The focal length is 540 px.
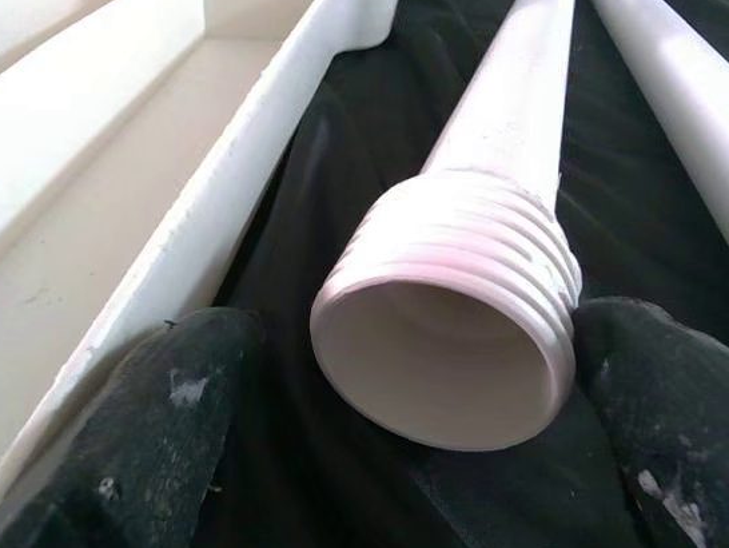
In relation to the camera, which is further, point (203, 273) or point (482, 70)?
point (482, 70)

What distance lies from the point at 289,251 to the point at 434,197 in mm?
50

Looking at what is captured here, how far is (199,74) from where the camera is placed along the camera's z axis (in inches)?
8.92

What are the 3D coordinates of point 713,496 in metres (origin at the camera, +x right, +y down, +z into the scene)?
(0.039, 0.025, 0.059)

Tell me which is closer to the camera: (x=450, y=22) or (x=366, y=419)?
(x=366, y=419)

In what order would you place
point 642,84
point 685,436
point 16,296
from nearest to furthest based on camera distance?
1. point 685,436
2. point 16,296
3. point 642,84

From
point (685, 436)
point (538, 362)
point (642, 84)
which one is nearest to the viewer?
point (685, 436)

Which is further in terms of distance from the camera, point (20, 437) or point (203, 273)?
point (203, 273)

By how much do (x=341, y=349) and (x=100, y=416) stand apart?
0.149ft

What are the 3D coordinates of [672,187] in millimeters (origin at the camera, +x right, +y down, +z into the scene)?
(109, -31, 190)

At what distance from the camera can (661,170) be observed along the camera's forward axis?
0.198 meters

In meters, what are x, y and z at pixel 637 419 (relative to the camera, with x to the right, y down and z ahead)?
(0.036, 0.019, 0.071)

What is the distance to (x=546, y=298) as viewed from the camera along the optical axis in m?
0.089

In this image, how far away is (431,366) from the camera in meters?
0.103

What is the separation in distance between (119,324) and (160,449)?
3.0cm

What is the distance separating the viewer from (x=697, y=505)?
0.061m

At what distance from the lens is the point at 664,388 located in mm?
69

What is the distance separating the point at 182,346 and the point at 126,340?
0.059ft

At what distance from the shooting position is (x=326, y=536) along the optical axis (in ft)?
0.309

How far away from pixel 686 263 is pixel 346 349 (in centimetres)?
11.8

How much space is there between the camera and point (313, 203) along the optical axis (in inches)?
6.10

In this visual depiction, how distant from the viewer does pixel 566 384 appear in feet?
0.294
